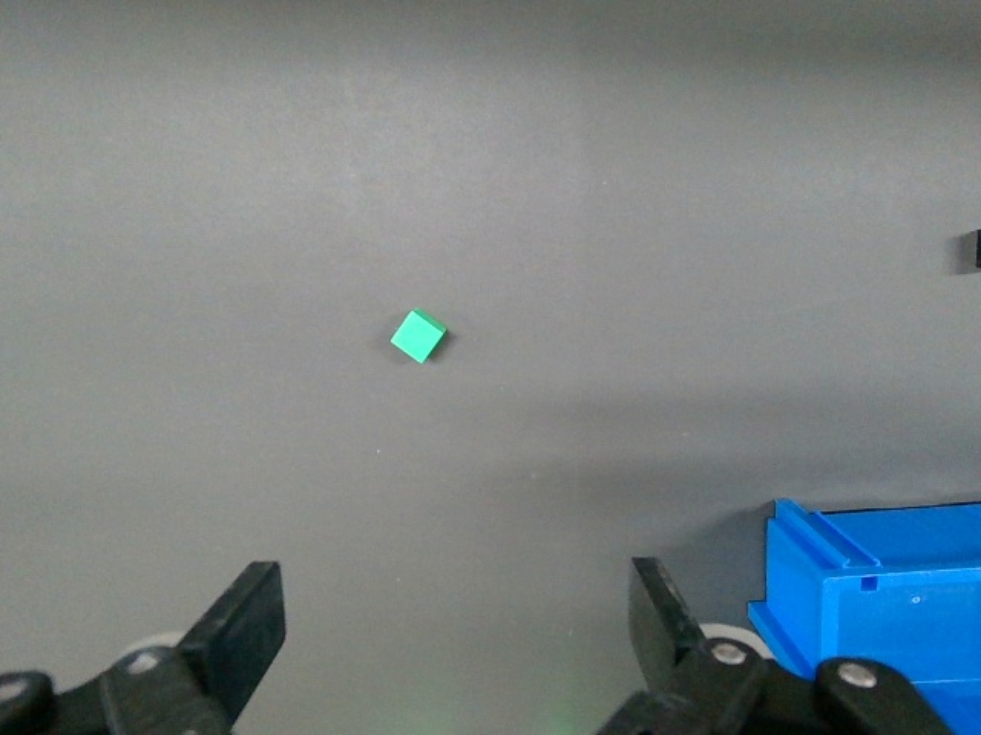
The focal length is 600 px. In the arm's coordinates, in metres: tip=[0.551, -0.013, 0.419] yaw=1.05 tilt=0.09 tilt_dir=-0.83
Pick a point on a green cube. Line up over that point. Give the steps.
Green cube: at (420, 333)
Going straight down, the gripper lands at: (496, 363)
Error right in the image ≈ -0.068 m
Error up in the image ≈ 0.035 m
Image right, in the arm's axes = (cos(yaw), sin(yaw)) = (cos(1.05), sin(1.05)) = (0.498, 0.867)
Image up, in the arm's axes = (-sin(yaw), cos(yaw)) = (-0.867, 0.498)
Move = error right × image right + error up × image up = -0.068 × (0.498, 0.867) + 0.035 × (-0.867, 0.498) = (-0.064, -0.042) m
Goal = tip + move = (0.551, -0.013) + (-0.064, -0.042) = (0.487, -0.055) m
Length of the move = √((-0.064)² + (-0.042)²) = 0.077 m
Lined up already (within 0.02 m)? 0.077 ≥ 0.02, so no
